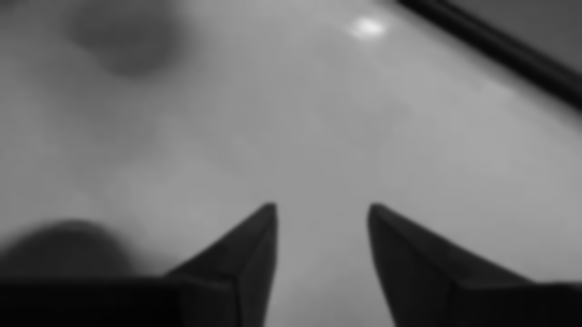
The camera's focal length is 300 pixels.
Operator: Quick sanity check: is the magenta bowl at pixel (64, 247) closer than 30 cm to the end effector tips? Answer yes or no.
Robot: yes
